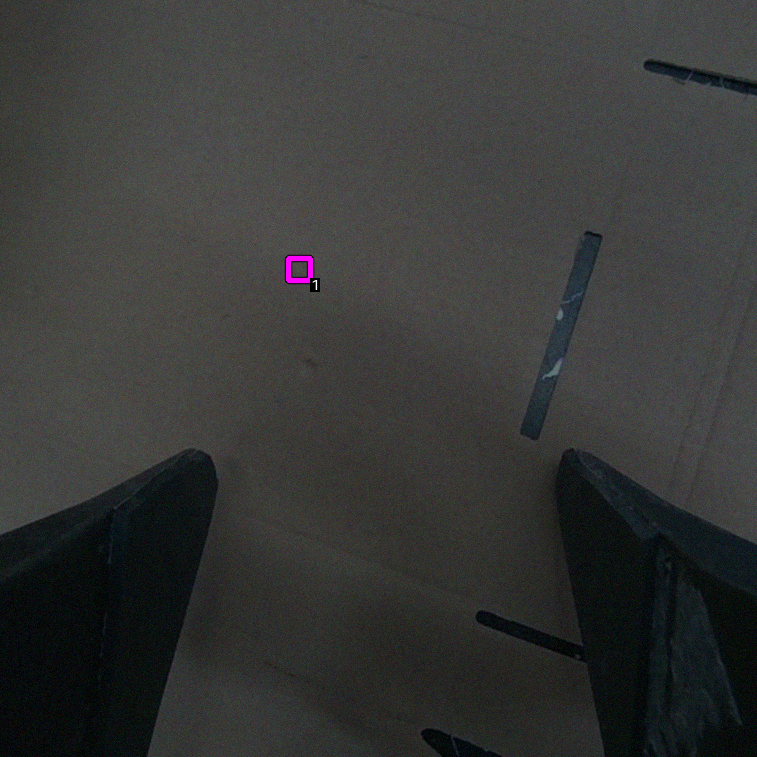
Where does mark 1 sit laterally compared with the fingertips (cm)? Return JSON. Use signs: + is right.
{"right_cm": -2.0}
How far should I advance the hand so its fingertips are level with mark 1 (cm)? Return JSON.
{"result_cm": 4.8}
